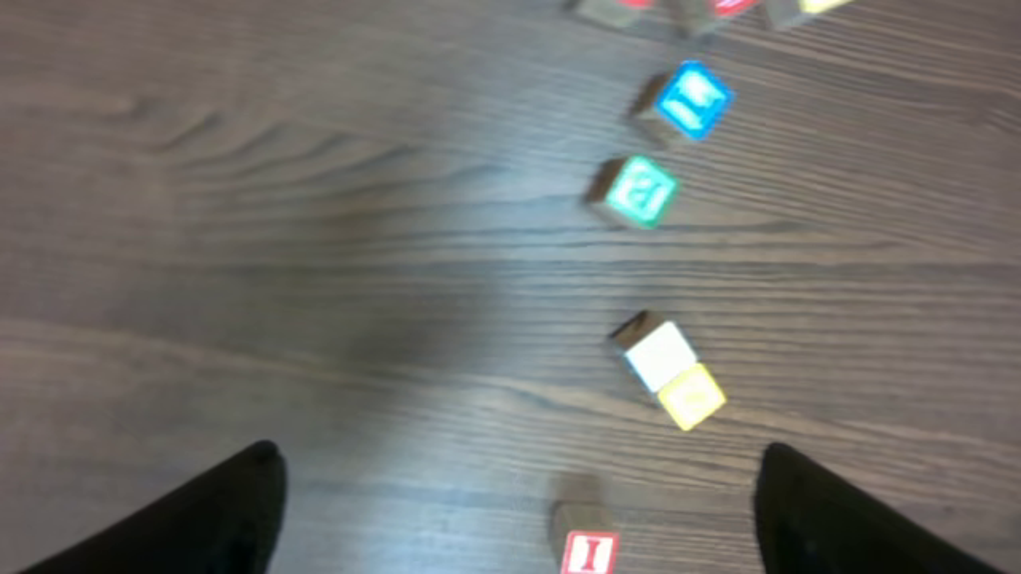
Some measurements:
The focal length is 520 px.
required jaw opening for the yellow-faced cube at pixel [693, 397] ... 0.030 meters
